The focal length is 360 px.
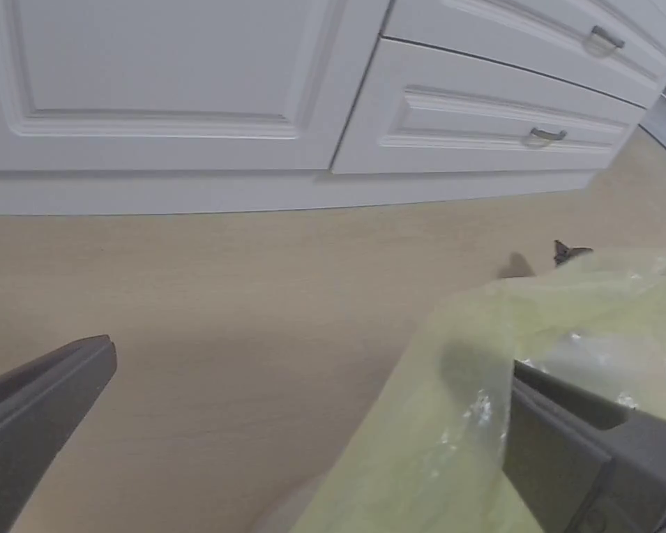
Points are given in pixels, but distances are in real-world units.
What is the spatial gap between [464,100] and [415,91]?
0.087 m

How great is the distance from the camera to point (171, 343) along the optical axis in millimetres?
342

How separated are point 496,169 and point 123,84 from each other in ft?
1.885

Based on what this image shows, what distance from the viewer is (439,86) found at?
15.27 inches

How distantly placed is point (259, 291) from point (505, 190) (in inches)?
20.51

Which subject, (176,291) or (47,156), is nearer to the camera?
(47,156)

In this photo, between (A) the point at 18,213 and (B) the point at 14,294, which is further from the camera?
(A) the point at 18,213

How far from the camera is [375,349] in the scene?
1.369ft

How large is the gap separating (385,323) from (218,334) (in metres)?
0.192

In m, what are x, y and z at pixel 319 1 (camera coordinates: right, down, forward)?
(-0.005, -0.225, 0.256)

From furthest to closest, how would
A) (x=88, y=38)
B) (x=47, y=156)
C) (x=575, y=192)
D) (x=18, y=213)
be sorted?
(x=575, y=192) > (x=18, y=213) > (x=47, y=156) > (x=88, y=38)

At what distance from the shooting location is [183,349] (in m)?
0.344

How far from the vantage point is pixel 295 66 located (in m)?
0.305

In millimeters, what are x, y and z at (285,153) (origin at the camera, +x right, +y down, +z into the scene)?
(-53, -128, 396)

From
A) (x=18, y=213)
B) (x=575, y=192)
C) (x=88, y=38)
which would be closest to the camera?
(x=88, y=38)

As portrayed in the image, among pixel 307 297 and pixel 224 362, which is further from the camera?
pixel 307 297

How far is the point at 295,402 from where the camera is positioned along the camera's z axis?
355mm

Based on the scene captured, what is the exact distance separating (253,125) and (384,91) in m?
0.151

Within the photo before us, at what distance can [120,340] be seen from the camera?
325mm

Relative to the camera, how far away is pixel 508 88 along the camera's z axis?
43.0 centimetres

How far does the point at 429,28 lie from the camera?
1.033ft

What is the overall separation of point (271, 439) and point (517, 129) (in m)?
0.533

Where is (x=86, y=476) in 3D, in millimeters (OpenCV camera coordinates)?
(-189, 187, 246)
